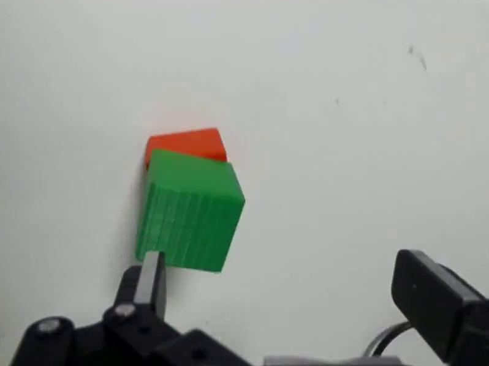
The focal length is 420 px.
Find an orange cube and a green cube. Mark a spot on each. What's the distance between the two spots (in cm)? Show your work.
Orange cube: pixel (189, 143), depth ≈ 27.3 cm
Green cube: pixel (192, 209), depth ≈ 21.3 cm
Offset across the image ≈ 4.3 cm
Depth offset = 27.3 - 21.3 = 6.0 cm
Distance = √(offset across the image² + depth offset²) = √(4.3² + 6.0²) = 7.4 cm
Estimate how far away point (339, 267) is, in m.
0.364
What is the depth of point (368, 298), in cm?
38.4
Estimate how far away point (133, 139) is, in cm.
29.6
